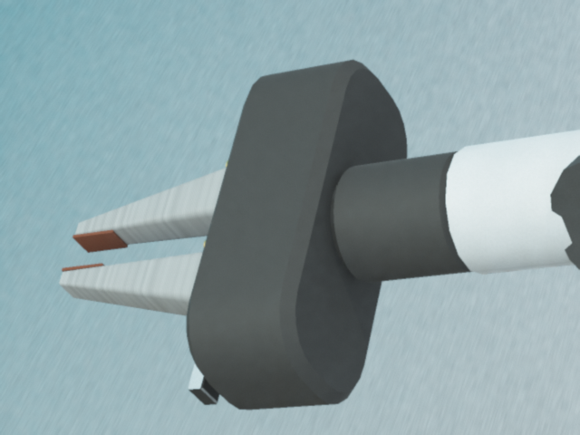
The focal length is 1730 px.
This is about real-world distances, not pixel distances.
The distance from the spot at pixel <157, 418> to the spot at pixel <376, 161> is 1.5 m.
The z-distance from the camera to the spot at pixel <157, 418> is 2.1 m.
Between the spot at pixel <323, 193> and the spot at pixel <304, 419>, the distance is 1.6 m.
